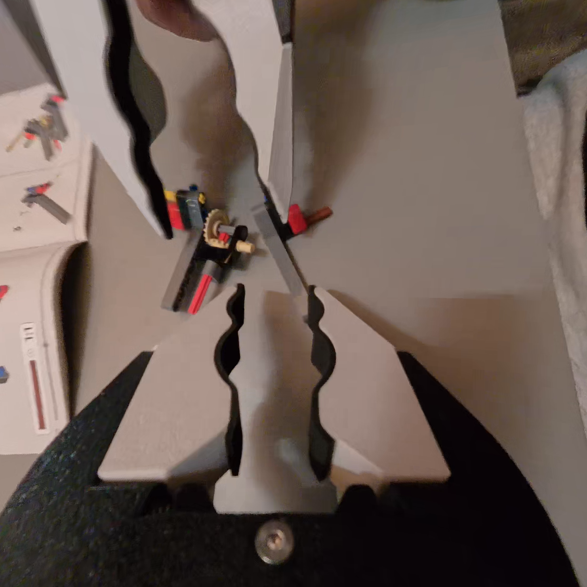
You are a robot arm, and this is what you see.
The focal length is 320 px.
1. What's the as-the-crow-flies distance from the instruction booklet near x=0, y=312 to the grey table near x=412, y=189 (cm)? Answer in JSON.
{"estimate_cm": 24.1}
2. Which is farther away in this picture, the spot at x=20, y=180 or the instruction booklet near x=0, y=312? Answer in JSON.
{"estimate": "spot at x=20, y=180"}
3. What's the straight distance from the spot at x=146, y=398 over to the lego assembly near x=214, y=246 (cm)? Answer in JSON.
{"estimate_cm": 10.8}
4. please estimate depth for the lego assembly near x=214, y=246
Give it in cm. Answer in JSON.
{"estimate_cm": 17.2}
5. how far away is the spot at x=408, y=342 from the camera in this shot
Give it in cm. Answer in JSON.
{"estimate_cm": 15.9}
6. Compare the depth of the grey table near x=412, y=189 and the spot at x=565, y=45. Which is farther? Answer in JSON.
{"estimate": "spot at x=565, y=45"}
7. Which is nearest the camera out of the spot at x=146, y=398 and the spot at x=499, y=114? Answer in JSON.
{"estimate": "spot at x=146, y=398"}
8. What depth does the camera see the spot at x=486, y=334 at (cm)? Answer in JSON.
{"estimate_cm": 15.5}
